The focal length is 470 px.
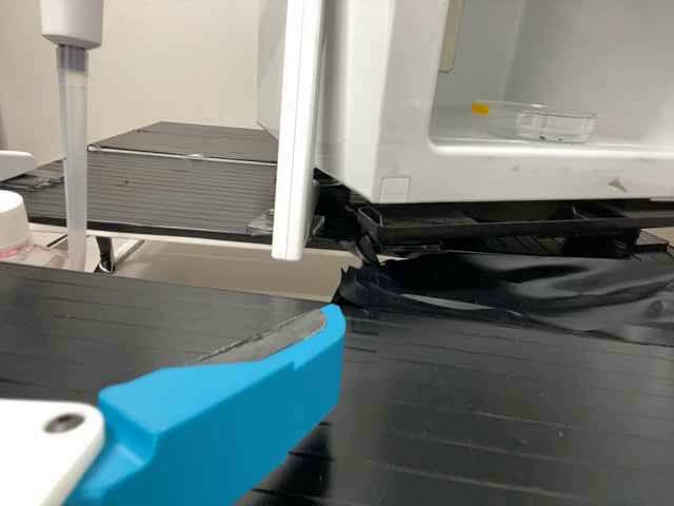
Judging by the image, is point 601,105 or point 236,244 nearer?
point 236,244

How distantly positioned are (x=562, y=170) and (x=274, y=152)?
0.373 metres

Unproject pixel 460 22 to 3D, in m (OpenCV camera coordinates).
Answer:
(0.137, -0.254, 0.527)

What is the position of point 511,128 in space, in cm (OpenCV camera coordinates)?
(12.7, -9.0, 34.7)

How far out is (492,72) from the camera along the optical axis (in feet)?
1.823

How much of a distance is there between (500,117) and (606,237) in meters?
0.129

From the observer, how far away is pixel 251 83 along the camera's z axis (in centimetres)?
94.4

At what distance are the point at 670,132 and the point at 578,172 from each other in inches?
6.29

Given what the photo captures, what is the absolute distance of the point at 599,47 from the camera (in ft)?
1.478

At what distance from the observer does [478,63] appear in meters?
0.549

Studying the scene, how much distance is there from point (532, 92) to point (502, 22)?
0.086m

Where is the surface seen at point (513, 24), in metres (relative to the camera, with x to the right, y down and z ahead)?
(0.199, -0.257, 0.539)

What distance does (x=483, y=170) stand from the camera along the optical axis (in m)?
0.276

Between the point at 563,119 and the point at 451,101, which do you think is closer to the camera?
the point at 563,119

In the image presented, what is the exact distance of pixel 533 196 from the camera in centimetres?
29.8

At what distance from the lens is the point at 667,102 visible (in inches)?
15.62

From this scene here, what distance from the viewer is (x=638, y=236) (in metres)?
0.383

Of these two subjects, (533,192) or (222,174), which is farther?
(222,174)

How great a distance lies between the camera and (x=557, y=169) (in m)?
0.298

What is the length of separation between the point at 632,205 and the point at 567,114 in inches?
4.03

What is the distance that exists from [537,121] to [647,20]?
0.178 metres
